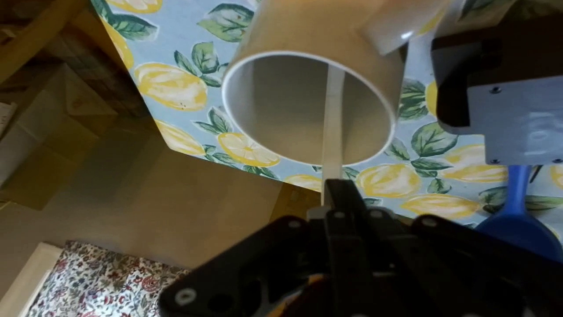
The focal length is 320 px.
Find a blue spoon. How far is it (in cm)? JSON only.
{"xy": [511, 225], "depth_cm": 33.7}
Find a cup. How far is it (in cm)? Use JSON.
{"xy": [308, 34], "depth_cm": 12.4}
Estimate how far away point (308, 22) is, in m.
0.128
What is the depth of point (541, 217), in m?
0.346
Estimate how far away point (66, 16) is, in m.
0.816
